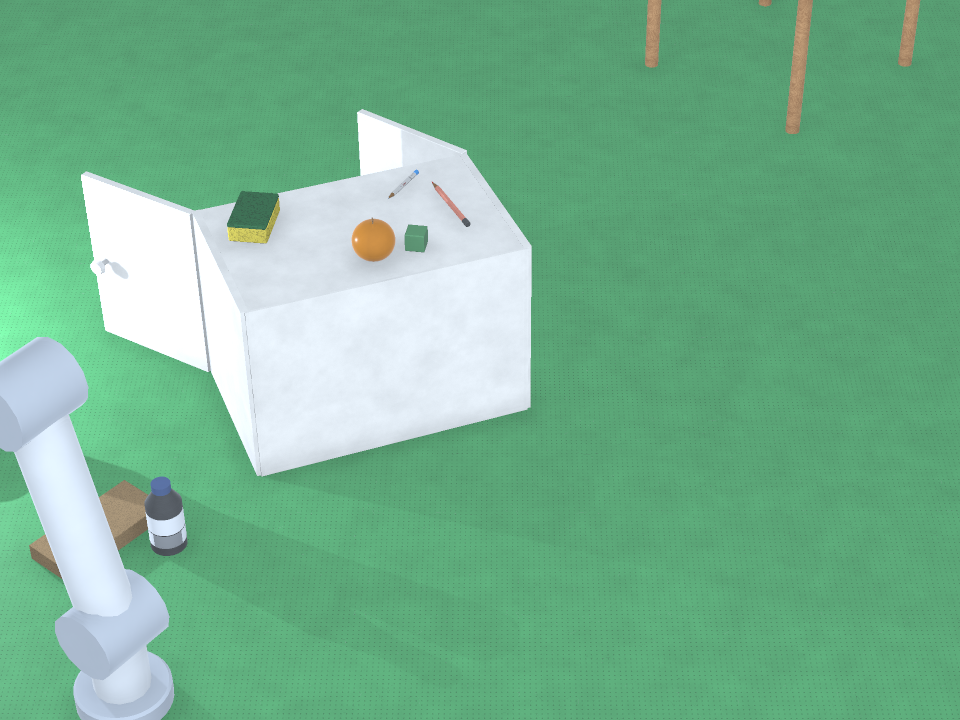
Question: distance the cube at (416,238) and the pencil at (452,205)
In m, please.
Answer: roughly 0.13 m

Question: Based on this photo, what's the distance between the sponge at (253,217) and the bottle at (165,518)? In m, please.
Answer: roughly 0.50 m

Question: Checking: how far is the sponge at (253,217) from my camera right now? In m, please.
Answer: roughly 3.16 m

Question: What's the 3D distance the point at (269,367) to the point at (462,292)? In m, please.
Answer: roughly 0.33 m

Question: Compared with the point at (764,685), is the point at (49,322) closer to the camera?
Answer: no

